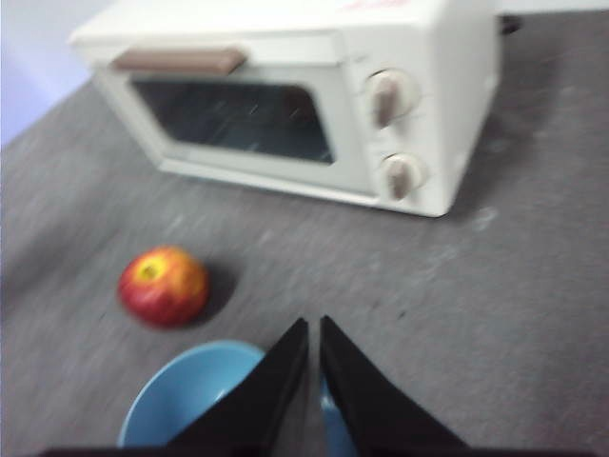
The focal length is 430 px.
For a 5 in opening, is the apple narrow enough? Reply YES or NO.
YES
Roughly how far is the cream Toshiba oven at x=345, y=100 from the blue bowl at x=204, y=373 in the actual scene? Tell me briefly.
Looks like 9.2 in.
